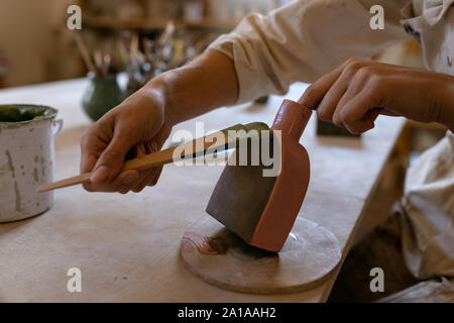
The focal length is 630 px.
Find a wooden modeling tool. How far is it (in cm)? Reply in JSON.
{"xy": [168, 155], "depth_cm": 79.1}
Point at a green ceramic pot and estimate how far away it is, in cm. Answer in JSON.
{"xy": [101, 96], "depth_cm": 137.5}
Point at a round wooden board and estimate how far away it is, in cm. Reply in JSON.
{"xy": [257, 262], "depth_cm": 78.9}
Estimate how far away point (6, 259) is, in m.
0.807
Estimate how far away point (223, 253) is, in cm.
80.4
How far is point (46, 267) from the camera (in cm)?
79.3
